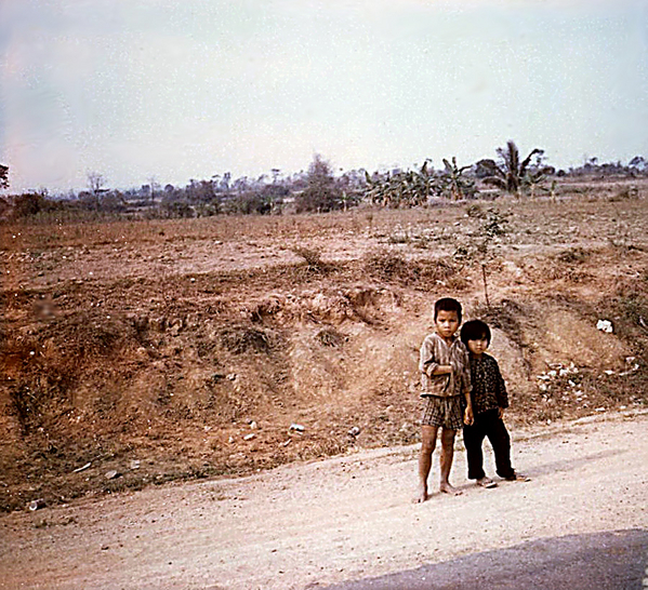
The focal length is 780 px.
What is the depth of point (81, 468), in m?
7.852
